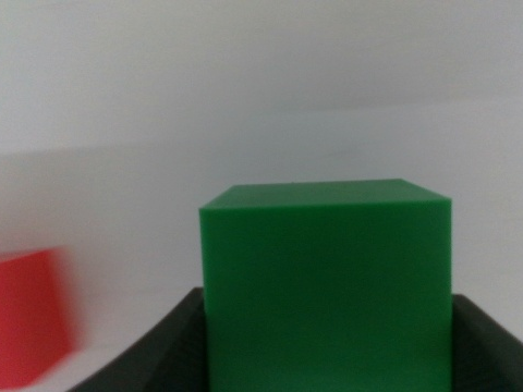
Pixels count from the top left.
Along the approach direction, how far must the gripper still advance to reach the red cube @ (4, 319)?
a. 9.9 cm
b. 6.2 cm
c. 15.7 cm
d. 3.9 cm
b. 6.2 cm
What depth does the camera see the green cube @ (325, 284) at?
a. 5.5 cm
b. 11.8 cm
c. 25.2 cm
d. 2.6 cm
b. 11.8 cm
How much lateral travel brings the tool tip in line with the red cube @ (4, 319)?
a. left 12.0 cm
b. right 12.0 cm
a. left 12.0 cm
Before approaching the green cube @ (325, 284), how far must I move horizontally and vertically to be lined up (cm)?
left 0.0 cm, up 1.0 cm
